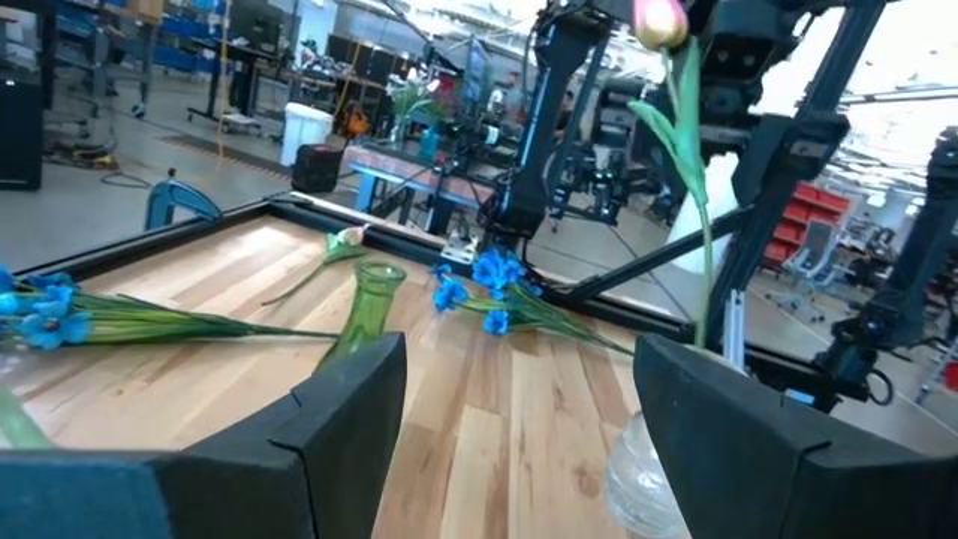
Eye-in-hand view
Does aligning the hand with the green vase @ x=380, y=276 involve moving right? Return a boolean.
=> false
what correction lines the end effector up with the green stem @ x=24, y=434? horizontal and vertical
I need it in centimetres.
=> left 27.9 centimetres, then down 12.9 centimetres
Along the approach vector, what's the offset from the TCP to the green stem @ x=24, y=434? I need it in centimetres.
=> 13.5 centimetres
What forward distance along the approach axis separates the fingertips from the green vase @ x=380, y=276? I need it in centimetres.
=> 22.2 centimetres
